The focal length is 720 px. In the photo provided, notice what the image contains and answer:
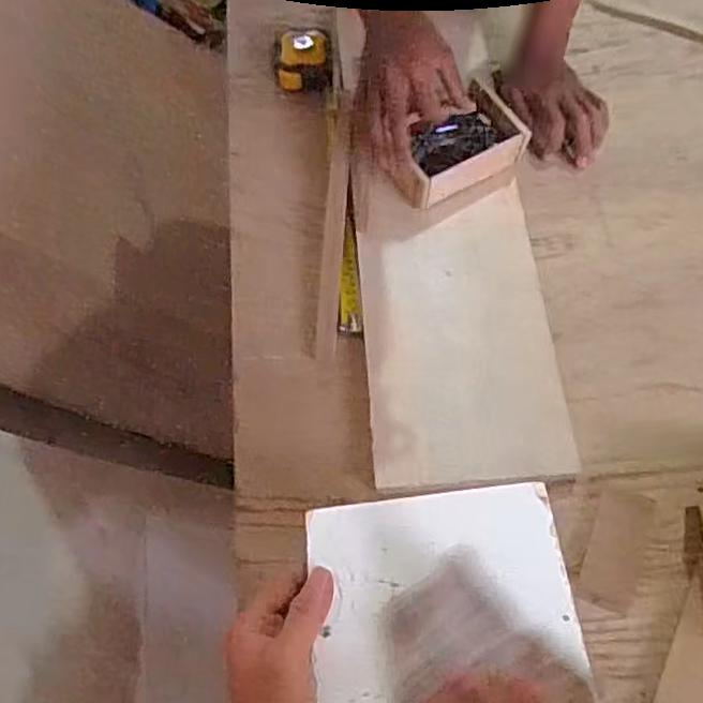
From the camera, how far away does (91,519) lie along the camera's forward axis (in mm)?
1094

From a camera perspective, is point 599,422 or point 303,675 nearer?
point 303,675

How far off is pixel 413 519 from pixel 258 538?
0.869 ft

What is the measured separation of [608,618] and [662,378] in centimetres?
25.1

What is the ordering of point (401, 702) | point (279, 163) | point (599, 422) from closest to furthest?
point (401, 702)
point (599, 422)
point (279, 163)

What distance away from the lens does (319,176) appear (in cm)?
83.6

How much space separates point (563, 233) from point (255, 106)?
420mm

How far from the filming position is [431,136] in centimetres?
82.3

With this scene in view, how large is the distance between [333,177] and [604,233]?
318mm

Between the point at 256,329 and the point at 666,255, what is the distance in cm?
47.0

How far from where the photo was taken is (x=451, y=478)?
672 millimetres

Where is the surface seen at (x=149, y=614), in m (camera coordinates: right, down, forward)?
(-0.312, 0.407, 1.117)

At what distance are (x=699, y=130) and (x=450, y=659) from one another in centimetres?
76.8

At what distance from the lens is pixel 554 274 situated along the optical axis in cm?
78.7

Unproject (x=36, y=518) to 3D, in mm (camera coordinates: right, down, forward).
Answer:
(-443, 235, 1017)

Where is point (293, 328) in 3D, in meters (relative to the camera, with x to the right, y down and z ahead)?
(-0.061, -0.024, 0.760)

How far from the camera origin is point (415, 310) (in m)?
0.757

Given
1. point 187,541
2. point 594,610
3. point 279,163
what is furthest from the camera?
point 187,541

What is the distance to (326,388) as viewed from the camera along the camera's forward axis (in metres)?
0.739

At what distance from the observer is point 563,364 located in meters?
0.736

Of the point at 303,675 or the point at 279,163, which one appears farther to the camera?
the point at 279,163

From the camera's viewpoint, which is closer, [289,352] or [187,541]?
[289,352]

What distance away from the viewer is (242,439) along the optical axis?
0.711 meters
